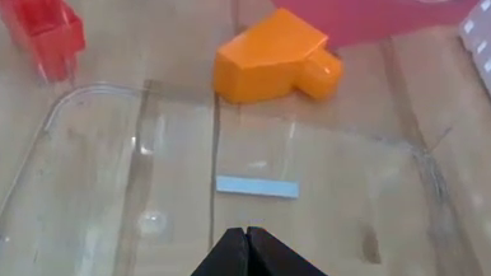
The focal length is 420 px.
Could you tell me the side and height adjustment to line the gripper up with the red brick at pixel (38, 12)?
left: 106 mm, up: 64 mm
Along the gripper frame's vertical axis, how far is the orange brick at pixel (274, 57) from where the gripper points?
up: 39 mm
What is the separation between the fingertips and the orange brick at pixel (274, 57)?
about 159 mm
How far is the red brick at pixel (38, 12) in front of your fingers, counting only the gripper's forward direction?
about 146 mm
